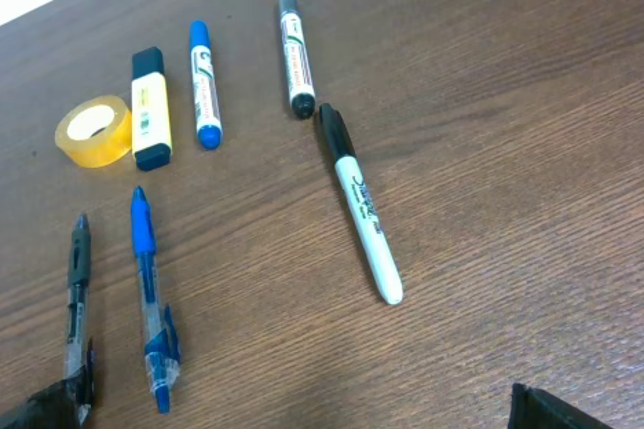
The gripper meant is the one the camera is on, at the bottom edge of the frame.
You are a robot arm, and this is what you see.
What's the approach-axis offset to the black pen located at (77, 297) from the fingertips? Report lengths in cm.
Roughly 14.1 centimeters.
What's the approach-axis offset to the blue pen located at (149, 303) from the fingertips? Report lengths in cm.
Roughly 12.5 centimeters.
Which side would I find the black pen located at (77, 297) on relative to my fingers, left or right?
Left.
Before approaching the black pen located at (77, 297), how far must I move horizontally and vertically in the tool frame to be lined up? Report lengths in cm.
12.4 centimeters left and 5.8 centimeters down.
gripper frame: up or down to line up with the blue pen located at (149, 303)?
Down.
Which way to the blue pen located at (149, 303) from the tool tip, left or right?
Left.
